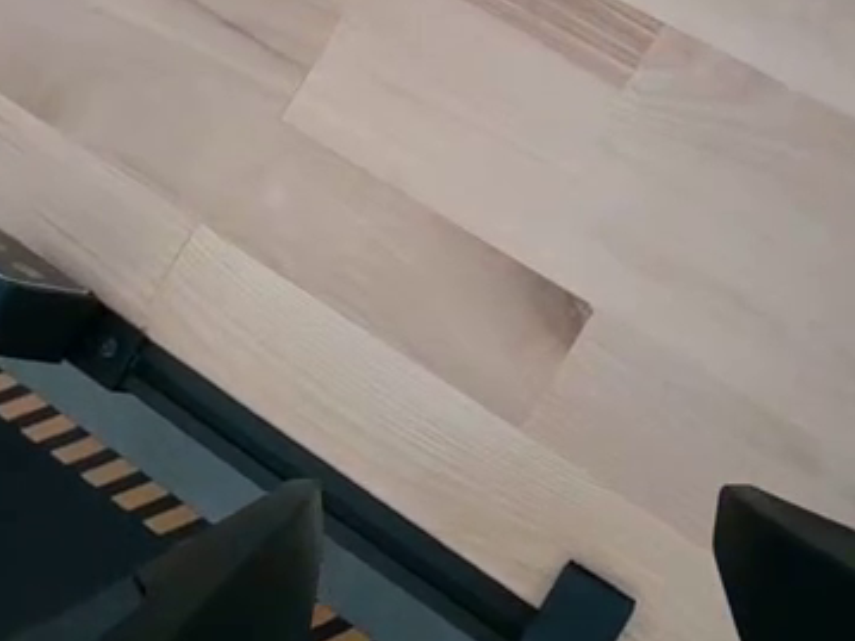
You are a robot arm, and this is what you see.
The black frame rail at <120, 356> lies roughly 214 mm from the fingertips.
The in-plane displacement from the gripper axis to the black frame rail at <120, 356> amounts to 130 mm to the left and 36 mm down.
